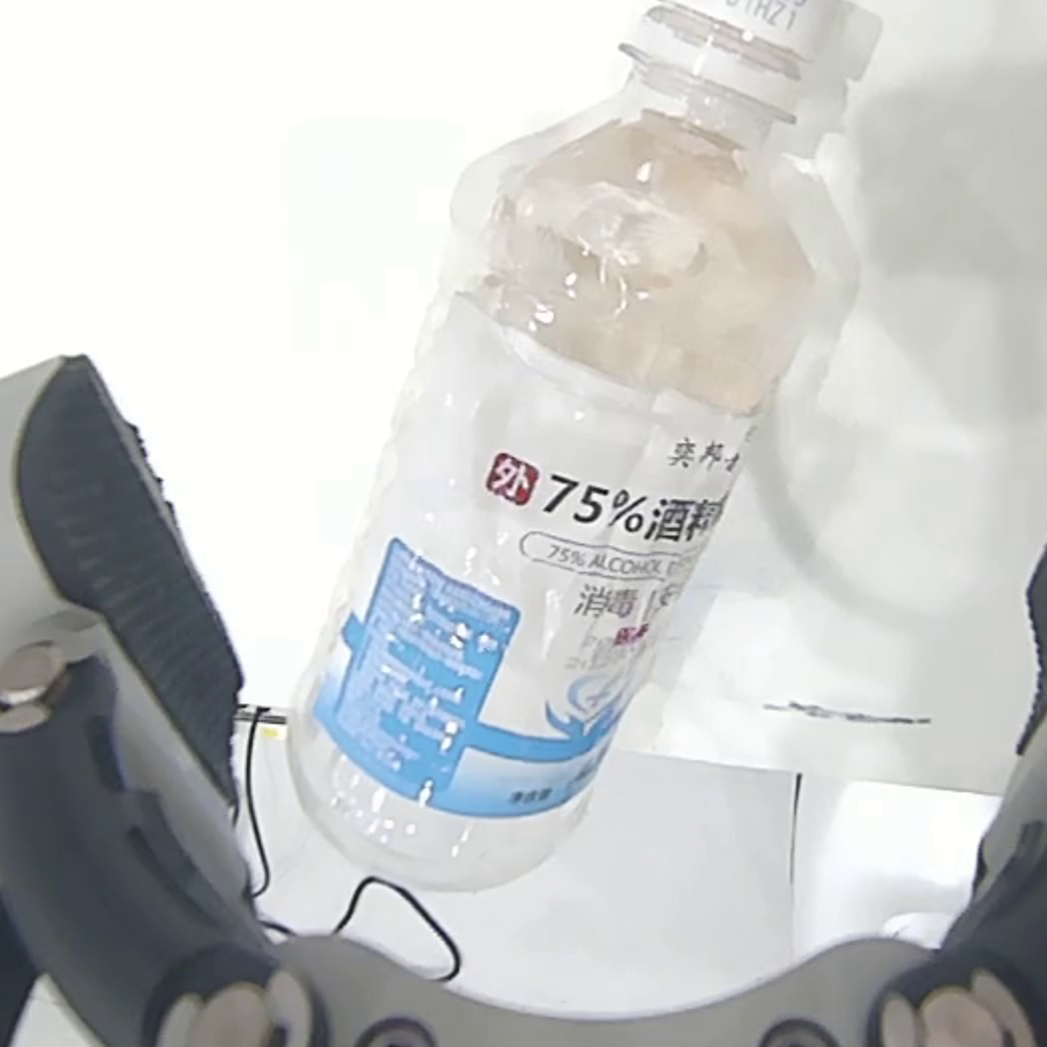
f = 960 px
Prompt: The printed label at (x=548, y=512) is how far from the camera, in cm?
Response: approximately 15 centimetres

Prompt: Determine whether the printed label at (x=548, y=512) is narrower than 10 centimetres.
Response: yep

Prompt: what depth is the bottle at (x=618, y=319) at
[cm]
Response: approximately 15 centimetres

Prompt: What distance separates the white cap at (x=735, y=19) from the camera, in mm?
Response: approximately 140 millimetres

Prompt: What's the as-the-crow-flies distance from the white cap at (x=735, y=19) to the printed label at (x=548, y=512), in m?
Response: approximately 0.08 metres

